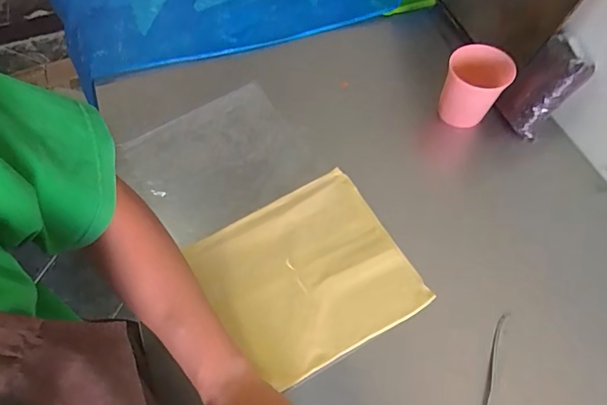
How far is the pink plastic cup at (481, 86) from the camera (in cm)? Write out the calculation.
Endpoints: (498, 48), (440, 120)
True size ≈ 12.3 cm
Size in pixels = √((498 − 440)² + (120 − 48)²) = 92 px
Focal length ≈ 460 px
Distance = focal length × true size / size in pixels = 460 × 12.3 / 92 = 61.5 cm
